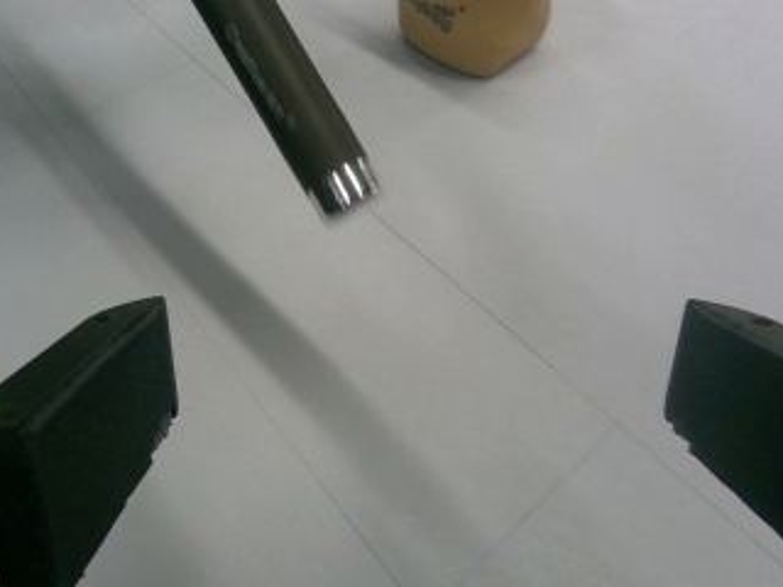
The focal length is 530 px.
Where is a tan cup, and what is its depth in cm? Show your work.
Pixel: (473, 35)
Endpoints: (404, 37), (539, 37)
Size in pixels = 539 − 404 = 135 px
True size ≈ 7.5 cm
Depth = focal length × true size ÷ size in pixels = 530 × 7.5 ÷ 135 = 29.4 cm
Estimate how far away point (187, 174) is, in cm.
27.1
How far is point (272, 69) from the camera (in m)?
0.16
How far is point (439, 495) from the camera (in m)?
0.18
